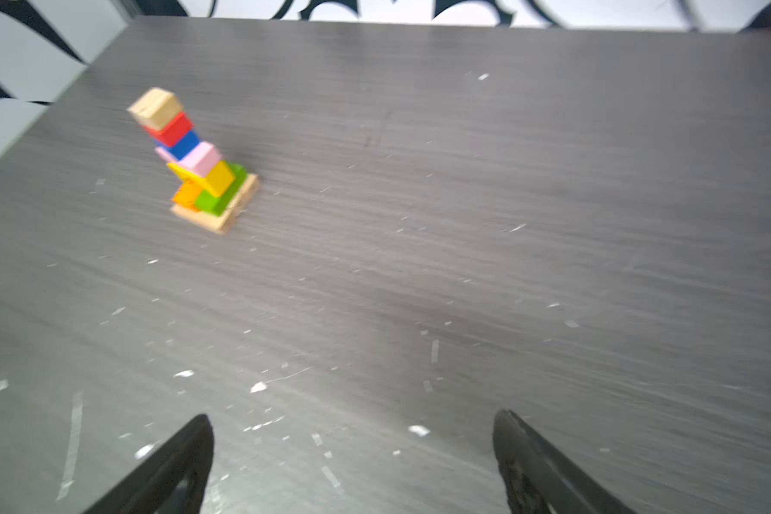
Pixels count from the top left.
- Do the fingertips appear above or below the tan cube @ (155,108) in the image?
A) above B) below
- B) below
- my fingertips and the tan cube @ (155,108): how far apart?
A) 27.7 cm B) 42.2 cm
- A) 27.7 cm
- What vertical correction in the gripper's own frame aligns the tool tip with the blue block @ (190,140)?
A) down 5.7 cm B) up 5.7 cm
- B) up 5.7 cm
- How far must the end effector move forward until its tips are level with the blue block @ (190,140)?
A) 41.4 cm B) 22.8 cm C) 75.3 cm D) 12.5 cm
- B) 22.8 cm
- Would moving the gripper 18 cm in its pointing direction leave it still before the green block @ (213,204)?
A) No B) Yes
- B) Yes
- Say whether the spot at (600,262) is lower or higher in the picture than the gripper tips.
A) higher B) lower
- A) higher
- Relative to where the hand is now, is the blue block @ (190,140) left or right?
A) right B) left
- B) left
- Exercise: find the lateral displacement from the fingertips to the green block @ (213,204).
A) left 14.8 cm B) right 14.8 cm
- A) left 14.8 cm
